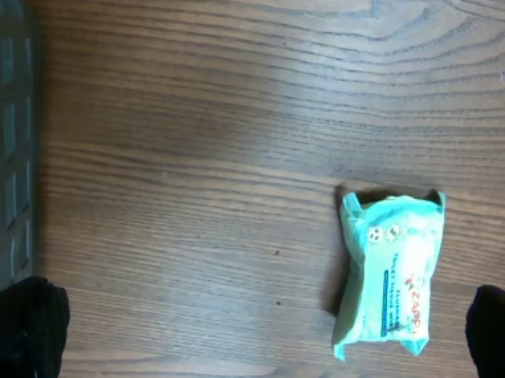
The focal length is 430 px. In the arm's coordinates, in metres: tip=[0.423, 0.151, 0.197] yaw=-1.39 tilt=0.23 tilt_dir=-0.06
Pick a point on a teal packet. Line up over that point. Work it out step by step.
Teal packet: pixel (391, 227)
Going straight down, the gripper lands at: (245, 132)
Error right in the image ≈ 0.096 m
Error up in the image ≈ -0.059 m
Image right, in the arm's axes = (cos(yaw), sin(yaw)) = (cos(-1.39), sin(-1.39)) = (0.180, -0.984)
Image up, in the arm's axes = (-sin(yaw), cos(yaw)) = (0.984, 0.180)
Move = error right × image right + error up × image up = 0.096 × (0.180, -0.984) + (-0.059) × (0.984, 0.180) = (-0.041, -0.105) m
Target = tip + move = (0.423, 0.151) + (-0.041, -0.105) = (0.382, 0.046) m
Length of the move = √((-0.041)² + (-0.105)²) = 0.113 m
Lined up already (within 0.02 m)? 0.113 ≥ 0.02, so no
